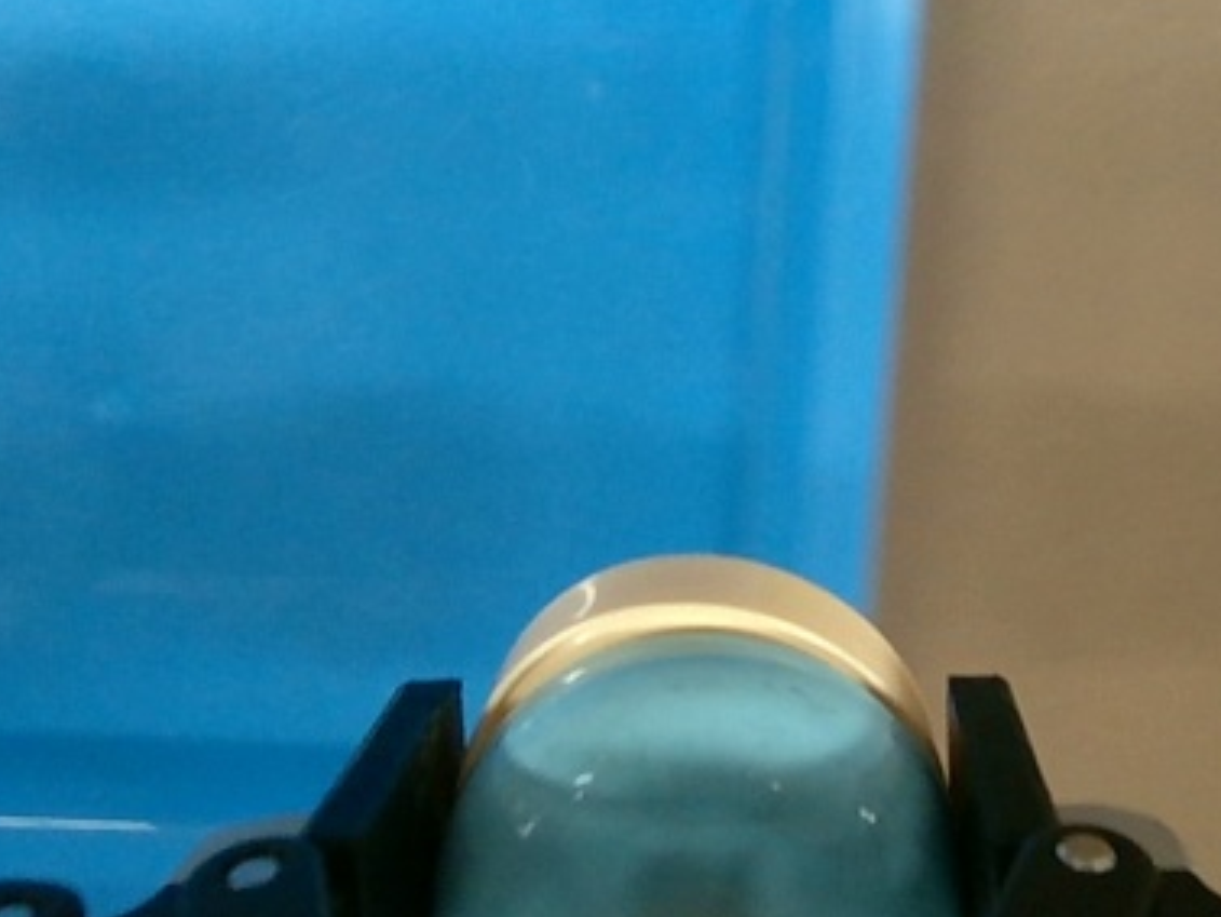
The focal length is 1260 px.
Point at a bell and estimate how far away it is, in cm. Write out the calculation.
Position in the image: (701, 840)
Edge pixels: (458, 800), (944, 800)
Size in the image = 944 - 458 = 486 px
Actual size ≈ 5.3 cm
Distance = focal length × actual size / size in the image = 1260 × 5.3 / 486 = 13.7 cm
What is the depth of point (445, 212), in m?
0.266
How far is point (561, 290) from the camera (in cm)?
27.1
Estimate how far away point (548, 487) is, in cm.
28.3
